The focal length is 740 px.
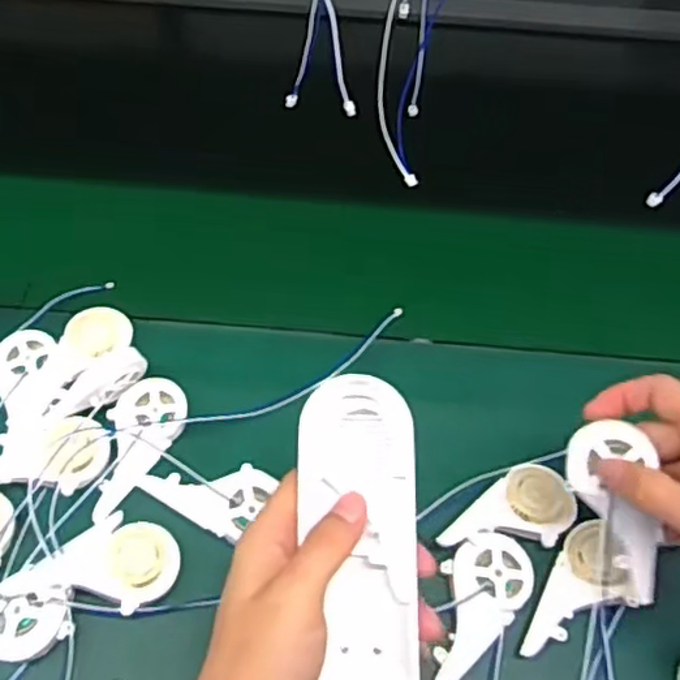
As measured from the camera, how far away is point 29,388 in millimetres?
484

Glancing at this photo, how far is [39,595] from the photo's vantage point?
16.12 inches

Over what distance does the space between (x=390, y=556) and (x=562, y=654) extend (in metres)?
0.147

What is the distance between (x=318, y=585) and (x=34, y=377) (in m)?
0.272

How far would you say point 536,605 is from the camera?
1.475 ft

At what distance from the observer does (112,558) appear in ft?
1.414

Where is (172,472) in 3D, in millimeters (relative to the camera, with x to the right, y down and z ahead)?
(-107, 80, 469)

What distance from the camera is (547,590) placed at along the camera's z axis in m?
0.455

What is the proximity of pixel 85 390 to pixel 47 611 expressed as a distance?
131 mm

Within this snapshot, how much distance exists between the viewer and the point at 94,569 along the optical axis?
16.87 inches

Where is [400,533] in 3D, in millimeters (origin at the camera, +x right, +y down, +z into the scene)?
(25, 85, 350)

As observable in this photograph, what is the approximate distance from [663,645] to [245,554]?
0.260m

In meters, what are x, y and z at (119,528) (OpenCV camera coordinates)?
(-0.133, 0.109, 0.445)

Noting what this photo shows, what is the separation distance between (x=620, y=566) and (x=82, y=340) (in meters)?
0.359

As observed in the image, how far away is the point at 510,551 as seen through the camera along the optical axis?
0.456m

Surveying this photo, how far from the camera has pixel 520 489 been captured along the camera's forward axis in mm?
480

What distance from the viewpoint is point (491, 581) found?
0.446 meters
